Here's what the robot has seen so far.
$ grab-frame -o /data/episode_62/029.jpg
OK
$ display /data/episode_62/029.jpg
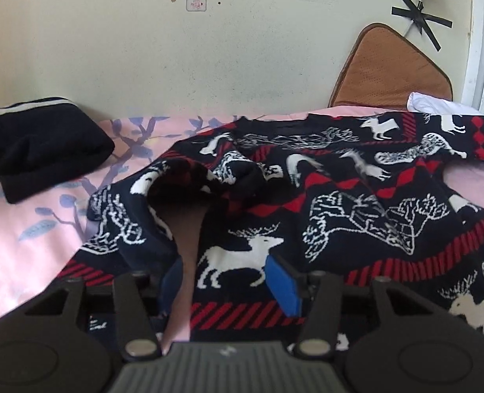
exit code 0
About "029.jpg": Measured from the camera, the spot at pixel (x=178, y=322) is seventeen centimetres away.
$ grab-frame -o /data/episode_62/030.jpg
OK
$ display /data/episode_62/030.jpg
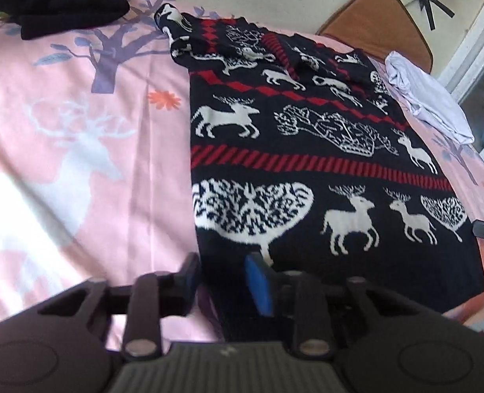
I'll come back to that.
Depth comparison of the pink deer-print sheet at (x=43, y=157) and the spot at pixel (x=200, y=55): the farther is the spot at pixel (x=200, y=55).
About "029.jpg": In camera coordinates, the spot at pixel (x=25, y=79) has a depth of thirty-five centimetres.
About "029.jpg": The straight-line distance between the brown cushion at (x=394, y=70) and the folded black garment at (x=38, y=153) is sixty-two centimetres.
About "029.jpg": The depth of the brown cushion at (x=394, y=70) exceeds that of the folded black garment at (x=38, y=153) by twenty-three centimetres.
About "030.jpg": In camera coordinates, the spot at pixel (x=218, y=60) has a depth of thirty-three centimetres.
